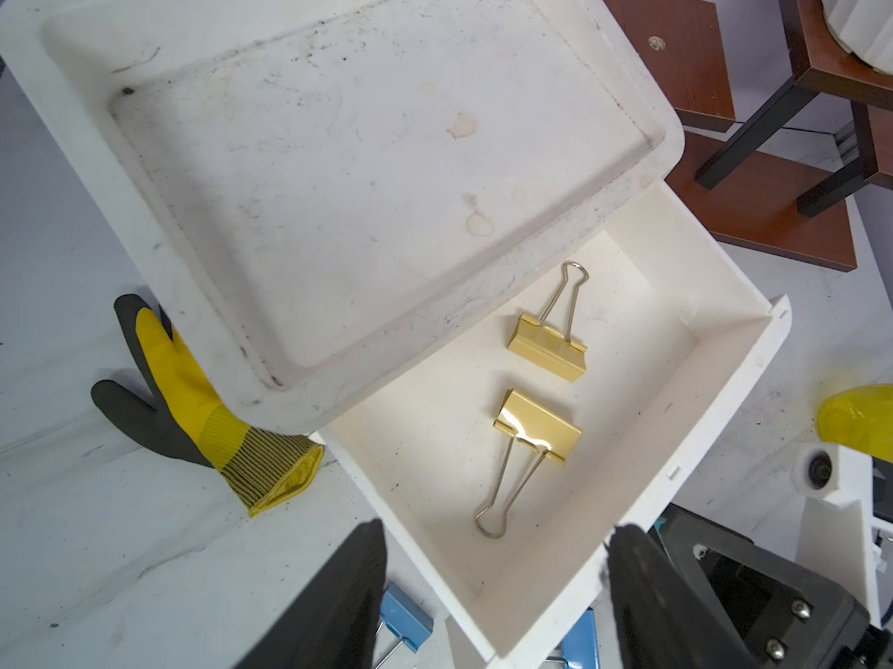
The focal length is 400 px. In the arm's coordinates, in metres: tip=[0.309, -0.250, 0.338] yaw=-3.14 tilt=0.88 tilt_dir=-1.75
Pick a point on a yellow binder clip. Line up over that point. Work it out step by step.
Yellow binder clip: pixel (550, 347)
Going straight down, the gripper lands at: (447, 514)
Offset right in the image ≈ 0.062 m
Offset up in the image ≈ 0.095 m
Image right, in the arm's axes = (cos(yaw), sin(yaw)) = (cos(-3.14), sin(-3.14)) = (-1.000, -0.002)
Image up, in the arm's axes = (-sin(yaw), cos(yaw)) = (0.002, -1.000)
Move = offset right × image right + offset up × image up = 0.062 × (-1.000, -0.002) + 0.095 × (0.002, -1.000) = (-0.062, -0.095) m
New position = tip + move = (0.309, -0.250) + (-0.062, -0.095) = (0.247, -0.345) m
Length of the move = √((-0.062)² + (-0.095)²) = 0.113 m
Lined up to begin with (within 0.02 m)? 0.113 ≥ 0.02, so no
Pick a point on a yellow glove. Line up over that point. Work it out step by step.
Yellow glove: pixel (268, 464)
Going straight down, the gripper lands at: (447, 514)
Offset right in the image ≈ -0.141 m
Offset up in the image ≈ 0.031 m
Image right, in the arm's axes = (cos(yaw), sin(yaw)) = (cos(-3.14), sin(-3.14)) = (-1.000, -0.002)
Image up, in the arm's axes = (-sin(yaw), cos(yaw)) = (0.002, -1.000)
Move = offset right × image right + offset up × image up = -0.141 × (-1.000, -0.002) + 0.031 × (0.002, -1.000) = (0.141, -0.031) m
New position = tip + move = (0.309, -0.250) + (0.141, -0.031) = (0.450, -0.281) m
Length of the move = √(0.141² + (-0.031)²) = 0.144 m
Lined up to begin with (within 0.02 m)? 0.144 ≥ 0.02, so no
